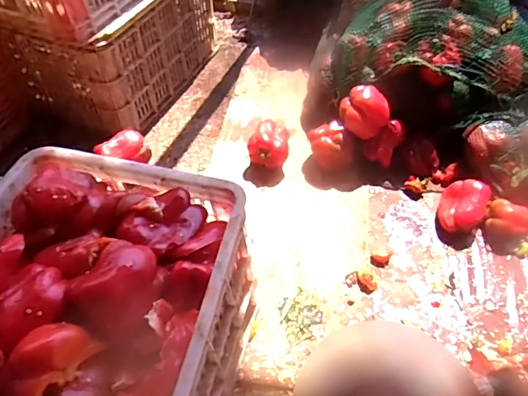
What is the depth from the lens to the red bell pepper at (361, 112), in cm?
101.5
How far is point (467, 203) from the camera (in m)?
0.938
